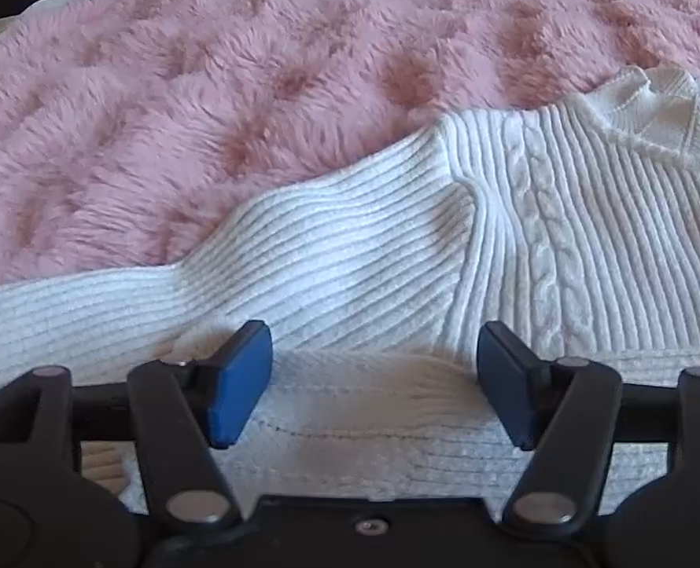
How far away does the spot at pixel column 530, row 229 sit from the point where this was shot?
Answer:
around 20.5 centimeters
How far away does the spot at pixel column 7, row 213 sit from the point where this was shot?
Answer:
around 21.5 centimeters
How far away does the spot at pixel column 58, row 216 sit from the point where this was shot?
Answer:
around 21.1 centimeters
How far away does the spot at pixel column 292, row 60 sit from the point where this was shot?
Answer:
around 30.2 centimeters
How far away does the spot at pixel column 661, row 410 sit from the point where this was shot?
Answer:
around 8.6 centimeters
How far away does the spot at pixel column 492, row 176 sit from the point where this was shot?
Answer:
around 22.5 centimeters
